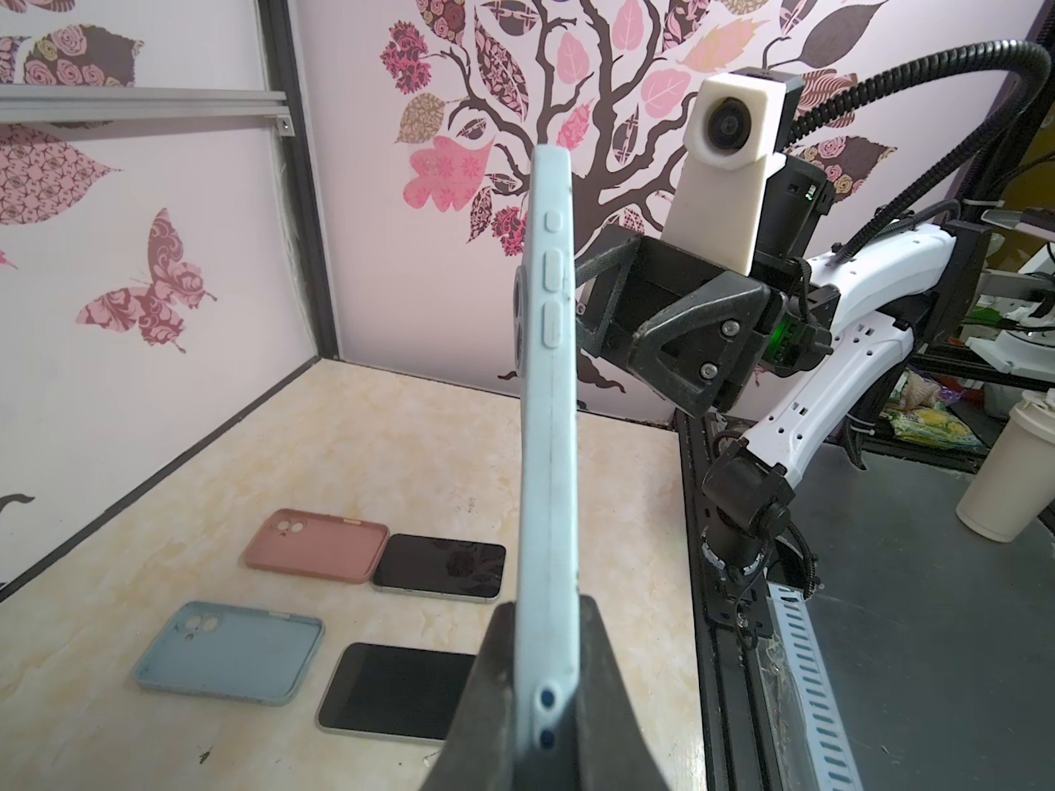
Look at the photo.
approx. length of the blue-grey case @ (229, 652) ... 15.4 cm
approx. length of the pink case @ (334, 548) ... 15.6 cm
width across the pink case @ (334, 548) ... 7.3 cm
front-most of the pink case @ (334, 548), the blue-grey case @ (229, 652) ... the blue-grey case
